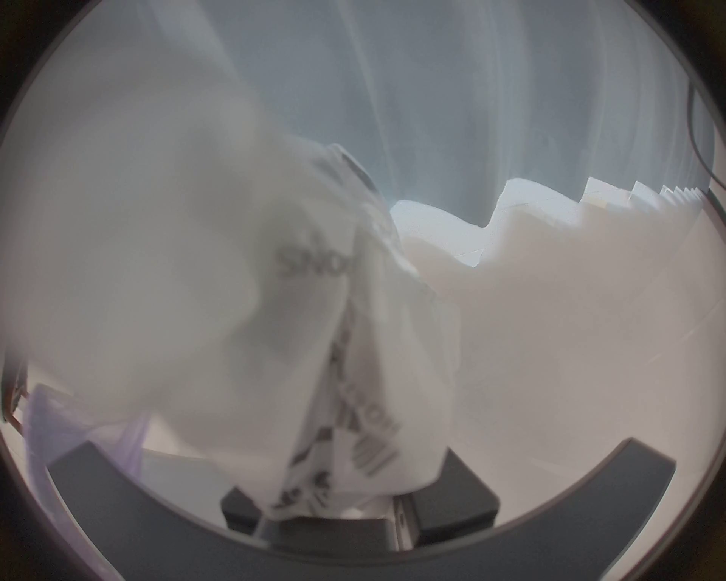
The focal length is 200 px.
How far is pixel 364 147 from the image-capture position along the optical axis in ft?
0.682

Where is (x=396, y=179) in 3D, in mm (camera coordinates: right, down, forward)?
(48, -160, 259)

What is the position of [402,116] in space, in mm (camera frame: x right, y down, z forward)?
(45, -194, 172)

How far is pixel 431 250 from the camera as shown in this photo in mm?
276

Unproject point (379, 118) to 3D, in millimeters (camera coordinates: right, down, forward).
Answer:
(20, -207, 189)

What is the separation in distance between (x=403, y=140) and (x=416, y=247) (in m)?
0.149

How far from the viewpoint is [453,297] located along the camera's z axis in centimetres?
22.5

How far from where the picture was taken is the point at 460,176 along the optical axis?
18.8 cm

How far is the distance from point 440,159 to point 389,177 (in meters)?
0.085

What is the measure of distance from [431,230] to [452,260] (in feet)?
0.219

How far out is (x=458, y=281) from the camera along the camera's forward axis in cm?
23.7

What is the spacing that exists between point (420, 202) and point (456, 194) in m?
0.064

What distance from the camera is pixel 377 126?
197 millimetres

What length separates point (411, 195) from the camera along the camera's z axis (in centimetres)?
27.0

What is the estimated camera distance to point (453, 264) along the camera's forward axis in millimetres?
254

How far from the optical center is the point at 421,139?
18.3 cm
